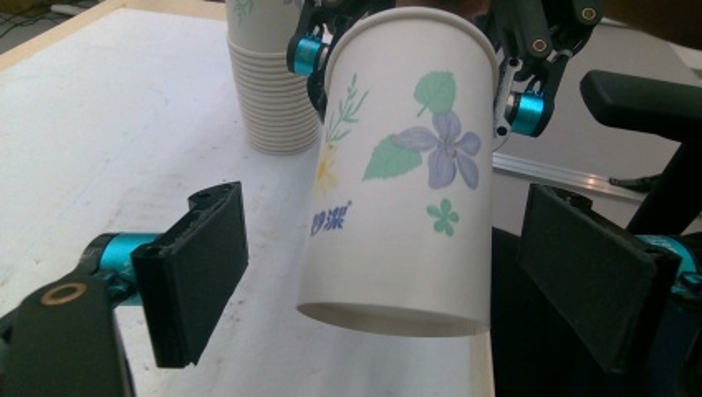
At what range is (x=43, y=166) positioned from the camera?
30.1cm

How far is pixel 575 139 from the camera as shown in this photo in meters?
1.31

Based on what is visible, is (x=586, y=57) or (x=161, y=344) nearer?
(x=161, y=344)

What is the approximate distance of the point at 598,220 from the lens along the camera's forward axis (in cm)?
7.6

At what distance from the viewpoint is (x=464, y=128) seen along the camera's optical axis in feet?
0.32

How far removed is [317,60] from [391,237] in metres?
0.09

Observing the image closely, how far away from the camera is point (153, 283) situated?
6.8 cm

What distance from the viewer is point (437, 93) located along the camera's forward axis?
9.9cm

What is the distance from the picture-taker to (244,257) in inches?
4.12

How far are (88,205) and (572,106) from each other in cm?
167.9

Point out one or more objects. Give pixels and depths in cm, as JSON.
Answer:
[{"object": "cup wall", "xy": [398, 191], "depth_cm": 9.0}]

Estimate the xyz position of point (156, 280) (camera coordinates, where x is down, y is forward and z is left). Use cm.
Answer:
(1.6, 6.7, 3.7)

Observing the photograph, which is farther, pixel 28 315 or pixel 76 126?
pixel 76 126

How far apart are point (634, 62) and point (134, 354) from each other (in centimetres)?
235.5

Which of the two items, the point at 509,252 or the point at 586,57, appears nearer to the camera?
the point at 509,252

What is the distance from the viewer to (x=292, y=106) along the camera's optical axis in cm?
29.1

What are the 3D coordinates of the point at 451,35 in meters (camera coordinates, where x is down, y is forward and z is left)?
(-0.041, 0.091, -0.025)

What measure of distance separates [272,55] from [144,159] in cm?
15.2
